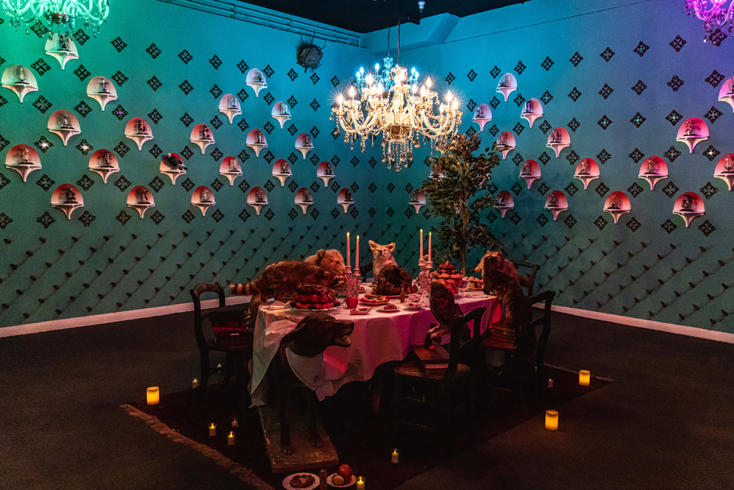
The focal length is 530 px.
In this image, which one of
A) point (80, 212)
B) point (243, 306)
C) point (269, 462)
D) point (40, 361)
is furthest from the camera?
point (80, 212)

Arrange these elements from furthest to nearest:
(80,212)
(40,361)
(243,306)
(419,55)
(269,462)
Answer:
1. (419,55)
2. (80,212)
3. (40,361)
4. (243,306)
5. (269,462)

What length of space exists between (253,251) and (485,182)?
133 inches

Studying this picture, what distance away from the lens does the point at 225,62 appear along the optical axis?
7175 millimetres

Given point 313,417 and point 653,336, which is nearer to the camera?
point 313,417

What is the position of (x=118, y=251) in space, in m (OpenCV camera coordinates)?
(-2.95, 0.07, 6.46)

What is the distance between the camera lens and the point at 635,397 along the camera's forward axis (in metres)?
3.98

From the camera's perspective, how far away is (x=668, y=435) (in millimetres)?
3337

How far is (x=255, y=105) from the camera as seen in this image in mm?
7492

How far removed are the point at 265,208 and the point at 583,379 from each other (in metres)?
5.01

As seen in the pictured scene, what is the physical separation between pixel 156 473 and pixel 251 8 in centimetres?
629

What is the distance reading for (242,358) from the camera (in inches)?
153

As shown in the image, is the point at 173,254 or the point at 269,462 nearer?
the point at 269,462

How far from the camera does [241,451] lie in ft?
10.4

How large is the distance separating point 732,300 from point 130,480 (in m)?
5.79

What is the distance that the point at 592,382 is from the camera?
431 cm

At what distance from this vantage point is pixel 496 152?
7330mm

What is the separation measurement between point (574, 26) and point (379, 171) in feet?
12.2

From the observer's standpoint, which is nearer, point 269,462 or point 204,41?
point 269,462

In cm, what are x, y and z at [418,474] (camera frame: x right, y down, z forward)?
(28, 125, 289)

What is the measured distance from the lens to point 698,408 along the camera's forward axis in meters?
3.75

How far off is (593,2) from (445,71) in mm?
2325

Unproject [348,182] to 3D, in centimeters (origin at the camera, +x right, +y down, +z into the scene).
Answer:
(-29, -101, 858)
